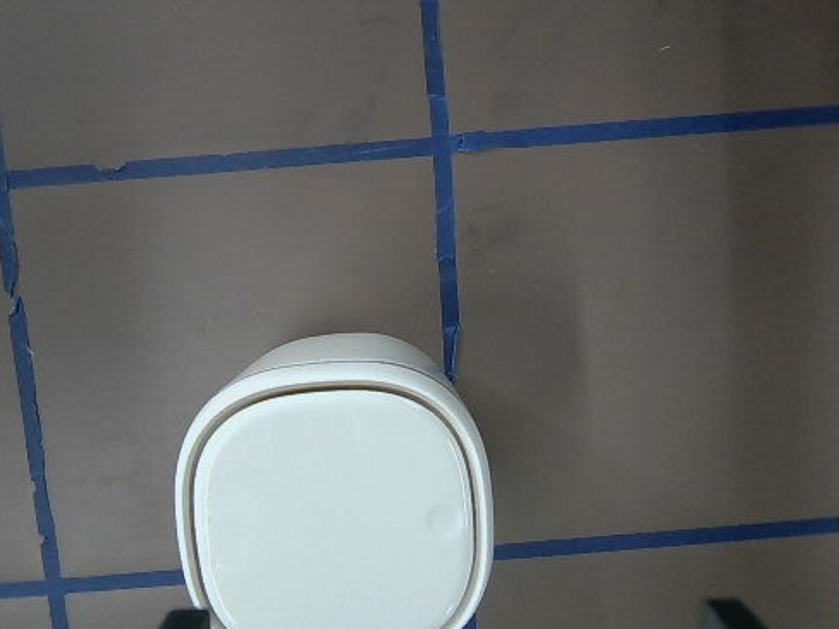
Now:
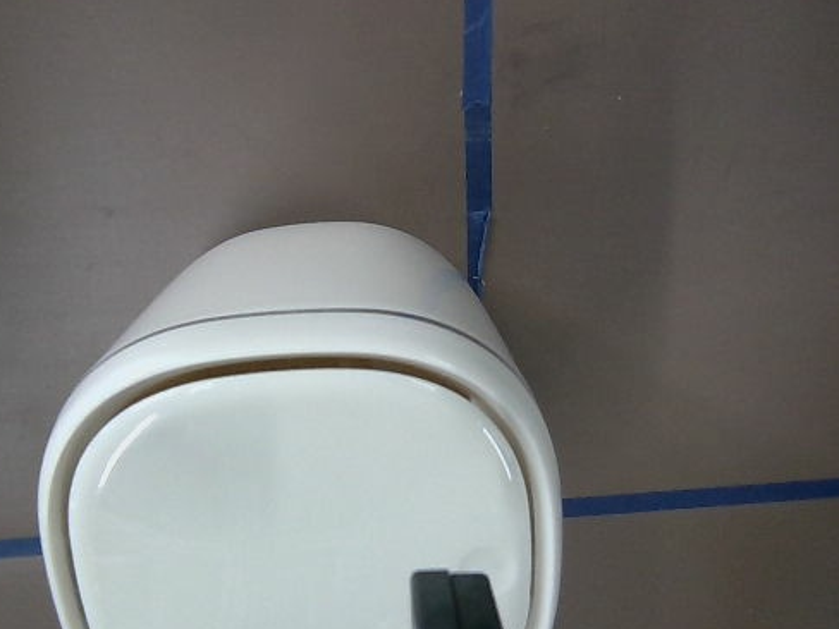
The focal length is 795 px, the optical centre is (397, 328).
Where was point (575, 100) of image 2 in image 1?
[510, 253]
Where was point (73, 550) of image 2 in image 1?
[196, 507]
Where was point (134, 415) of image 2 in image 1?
[236, 419]
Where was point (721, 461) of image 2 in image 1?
[639, 511]
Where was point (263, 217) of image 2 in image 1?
[305, 332]
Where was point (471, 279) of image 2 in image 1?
[447, 373]
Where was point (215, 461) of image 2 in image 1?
[283, 447]
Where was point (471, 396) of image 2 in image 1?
[433, 409]
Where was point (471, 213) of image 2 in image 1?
[446, 329]
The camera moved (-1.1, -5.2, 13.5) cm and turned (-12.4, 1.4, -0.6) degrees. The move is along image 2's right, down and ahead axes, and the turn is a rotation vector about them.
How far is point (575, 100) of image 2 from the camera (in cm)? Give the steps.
Same point in image 1: (510, 253)
Lens distortion: small
With the camera's turn undone = (510, 253) rotated by (12.4, -1.4, 0.6) degrees = (497, 75)
Disparity in x = 497 - 575 = -78 px
Pixels from centre = 497 - 397 = 100 px
Depth = (focal length * move right - pixels from centre * move ahead) / disparity = (795 * (-1.1) - 100 * 13.5) / (-78) = (-874.5 - 1350) / (-78) = -2224.5 / (-78) = 28.5 cm
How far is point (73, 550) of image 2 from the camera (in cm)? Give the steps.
Same point in image 1: (196, 507)
Lens distortion: small
With the camera's turn undone = (196, 507) rotated by (12.4, -1.4, 0.6) degrees = (179, 330)
Disparity in y = 330 - 550 = -220 px
Pixels from centre = 330 - 328 = 2 px
Depth = (focal length * move down - pixels from centre * move ahead) / disparity = (795 * (-5.2) - 2 * 13.5) / (-220) = (-4134 - 27) / (-220) = -4161 / (-220) = 18.9 cm
